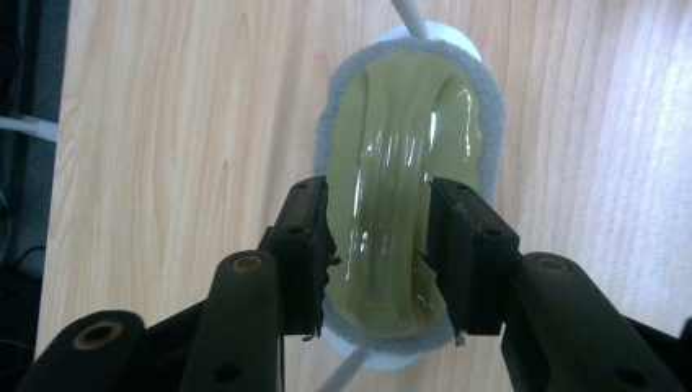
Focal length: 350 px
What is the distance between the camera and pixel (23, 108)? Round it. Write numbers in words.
one hundred forty-seven centimetres
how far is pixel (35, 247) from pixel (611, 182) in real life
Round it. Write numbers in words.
one hundred eighty-seven centimetres
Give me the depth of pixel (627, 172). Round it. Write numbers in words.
fifteen centimetres
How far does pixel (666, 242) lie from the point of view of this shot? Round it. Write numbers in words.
fifteen centimetres
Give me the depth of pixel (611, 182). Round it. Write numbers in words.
fifteen centimetres
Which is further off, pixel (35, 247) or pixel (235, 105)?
pixel (35, 247)
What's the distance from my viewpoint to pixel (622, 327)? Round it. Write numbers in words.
five centimetres
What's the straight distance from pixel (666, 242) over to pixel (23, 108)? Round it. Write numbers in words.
two hundred three centimetres
